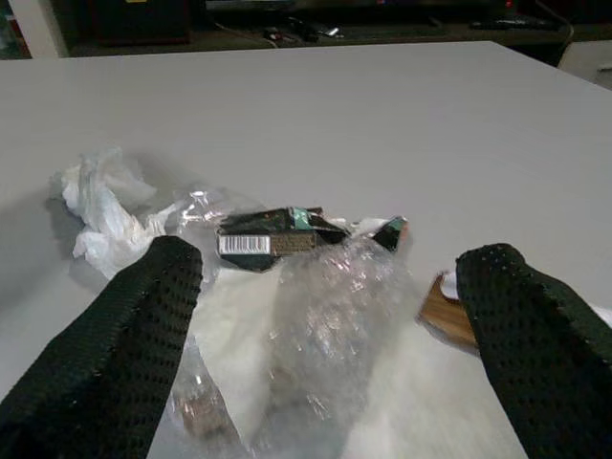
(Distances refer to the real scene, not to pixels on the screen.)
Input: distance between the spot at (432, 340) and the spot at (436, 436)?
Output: Approximately 46 mm.
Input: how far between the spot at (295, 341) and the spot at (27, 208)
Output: It's about 236 mm.
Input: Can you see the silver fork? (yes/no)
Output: no
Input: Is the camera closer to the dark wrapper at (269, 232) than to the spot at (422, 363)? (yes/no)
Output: no
